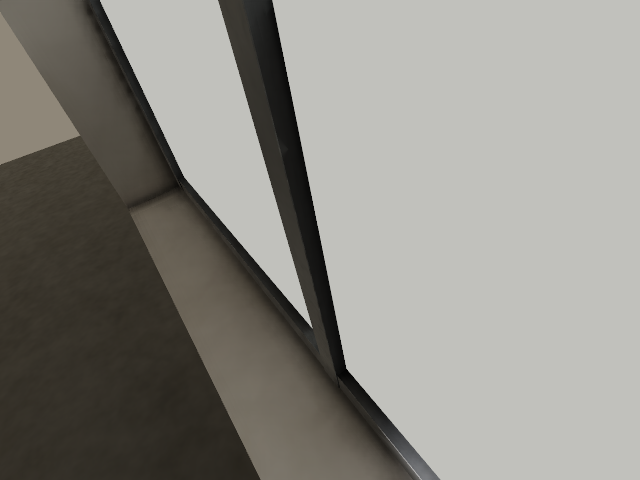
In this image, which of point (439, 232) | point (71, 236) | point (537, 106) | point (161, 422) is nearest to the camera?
point (537, 106)

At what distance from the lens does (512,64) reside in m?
0.121

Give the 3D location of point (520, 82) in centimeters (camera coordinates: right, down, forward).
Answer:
(6.9, -5.4, 12.2)

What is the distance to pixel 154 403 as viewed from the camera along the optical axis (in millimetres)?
1709

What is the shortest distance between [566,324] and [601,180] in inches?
2.81

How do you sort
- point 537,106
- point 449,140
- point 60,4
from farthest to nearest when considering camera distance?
point 60,4, point 449,140, point 537,106

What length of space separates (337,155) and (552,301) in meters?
0.156

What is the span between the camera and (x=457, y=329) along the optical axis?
231mm

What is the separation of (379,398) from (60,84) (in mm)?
951

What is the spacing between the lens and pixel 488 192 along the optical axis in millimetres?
156

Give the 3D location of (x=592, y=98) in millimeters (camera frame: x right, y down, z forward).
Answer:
(82, -43, 107)

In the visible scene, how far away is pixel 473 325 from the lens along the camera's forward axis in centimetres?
21.4

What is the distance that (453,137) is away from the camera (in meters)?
0.157

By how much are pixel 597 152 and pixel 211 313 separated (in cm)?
69.3

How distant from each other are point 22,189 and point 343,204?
14.945 feet

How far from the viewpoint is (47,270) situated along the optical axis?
258.7cm

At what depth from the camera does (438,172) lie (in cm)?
17.6

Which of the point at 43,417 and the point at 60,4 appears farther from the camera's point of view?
the point at 43,417

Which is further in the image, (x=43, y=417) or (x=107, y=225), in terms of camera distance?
(x=107, y=225)

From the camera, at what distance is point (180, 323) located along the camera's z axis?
80.48 inches

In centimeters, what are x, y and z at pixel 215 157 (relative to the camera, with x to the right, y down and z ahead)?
(-16.9, -13.4, 57.4)

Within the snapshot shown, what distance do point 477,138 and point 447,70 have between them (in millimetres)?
30

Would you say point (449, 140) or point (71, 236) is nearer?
point (449, 140)
